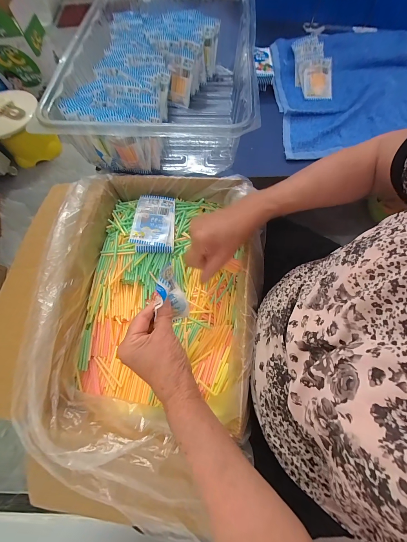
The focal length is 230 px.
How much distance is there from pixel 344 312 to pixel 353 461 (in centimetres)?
11.3

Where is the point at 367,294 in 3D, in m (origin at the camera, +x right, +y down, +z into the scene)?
(0.148, 0.020, 0.200)

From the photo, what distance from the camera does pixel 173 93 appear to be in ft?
1.68

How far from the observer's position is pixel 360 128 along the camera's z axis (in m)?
0.46

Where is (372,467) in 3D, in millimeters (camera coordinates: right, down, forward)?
(116, 133, 161)

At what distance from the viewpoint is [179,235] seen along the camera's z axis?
17.11 inches

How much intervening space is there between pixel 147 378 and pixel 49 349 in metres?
0.14

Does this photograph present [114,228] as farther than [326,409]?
Yes

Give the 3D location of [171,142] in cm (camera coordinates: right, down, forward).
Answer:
(-6.4, -26.7, 45.0)

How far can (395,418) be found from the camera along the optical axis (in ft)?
0.51

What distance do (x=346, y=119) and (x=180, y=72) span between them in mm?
389

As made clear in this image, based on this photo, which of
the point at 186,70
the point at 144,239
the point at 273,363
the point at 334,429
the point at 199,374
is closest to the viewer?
the point at 334,429

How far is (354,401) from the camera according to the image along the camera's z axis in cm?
18.1

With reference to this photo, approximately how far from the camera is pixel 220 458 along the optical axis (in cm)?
23.1

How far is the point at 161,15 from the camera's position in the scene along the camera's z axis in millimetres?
487

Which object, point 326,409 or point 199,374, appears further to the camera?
point 199,374

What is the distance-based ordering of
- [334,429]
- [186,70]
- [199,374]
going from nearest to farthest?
[334,429] → [199,374] → [186,70]

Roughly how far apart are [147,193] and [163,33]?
1.225 ft

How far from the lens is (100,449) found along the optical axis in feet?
0.88

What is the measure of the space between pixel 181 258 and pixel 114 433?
26.6cm

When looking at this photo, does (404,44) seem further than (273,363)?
Yes

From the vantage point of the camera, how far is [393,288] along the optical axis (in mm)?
181

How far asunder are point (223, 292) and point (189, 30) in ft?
1.91
